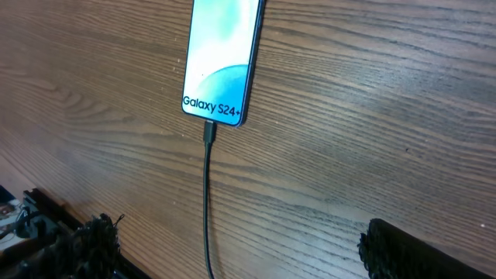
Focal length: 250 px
1. What's the remaining forward stroke to the phone @ [226, 19]? (Unit: millimeters) Tell me briefly.
Estimated 180 mm.
2. What planar nudge makes the fingers point straight at the phone @ [226, 19]? (Unit: millimeters) Answer in a sentence.
I'd say 19 mm to the left and 75 mm up.
